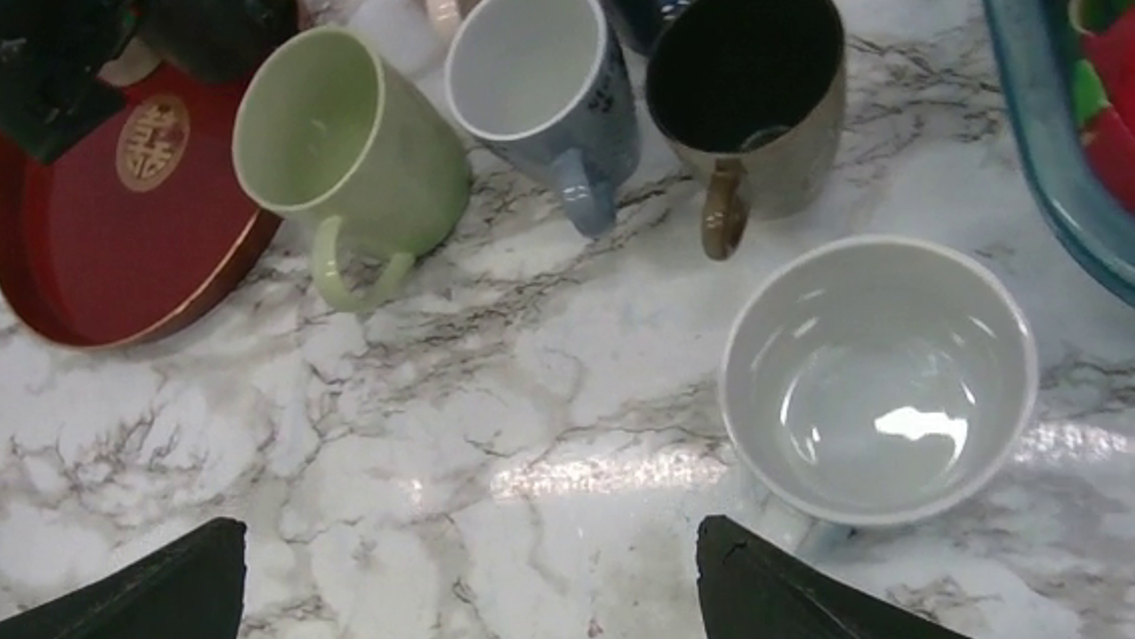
From which side of the photo should a sideways-moving cover start so that the green mug near (341, 147) stays visible longer than the task mug near (537, 73), right or left? right
Would shifting the task mug near (537, 73) a little to the right in the picture bring it closer to the green mug near (341, 147) there? no
